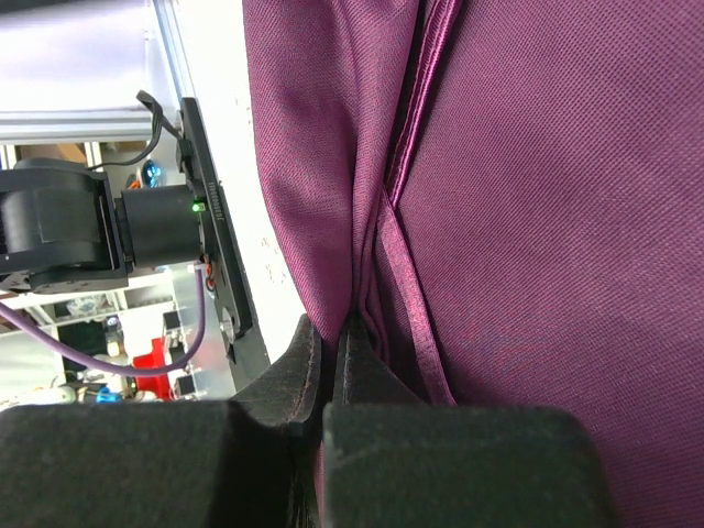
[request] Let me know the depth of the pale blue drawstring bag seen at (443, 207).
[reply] Not in the image.
[request] Need to know the nearer one: the napkin seen at (528, 220) or pixel (350, 109).
[reply] The napkin seen at (528, 220).
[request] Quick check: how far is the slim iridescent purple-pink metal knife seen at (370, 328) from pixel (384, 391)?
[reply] Not in the image.
